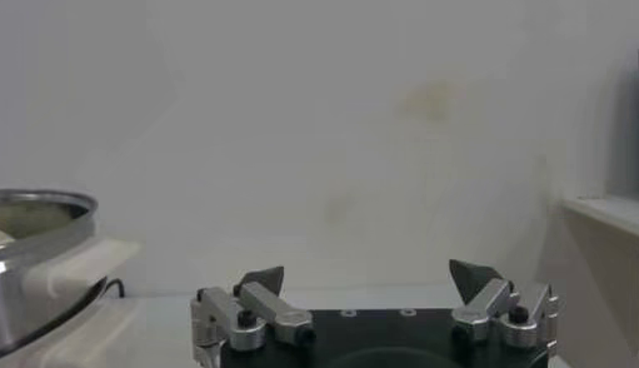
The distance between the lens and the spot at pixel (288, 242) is 28 inches.
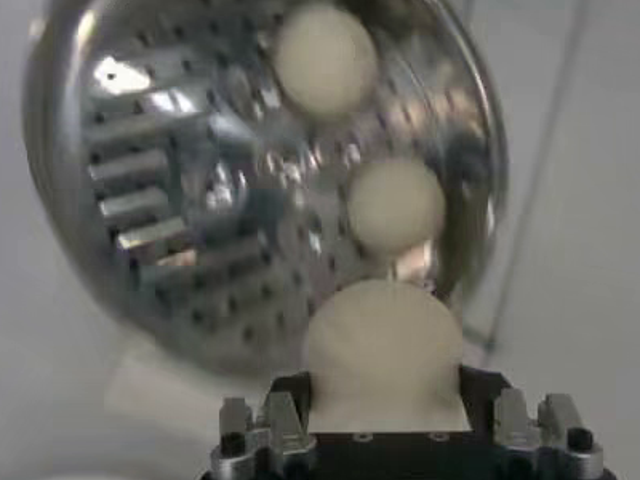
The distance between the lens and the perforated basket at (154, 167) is 14 inches.
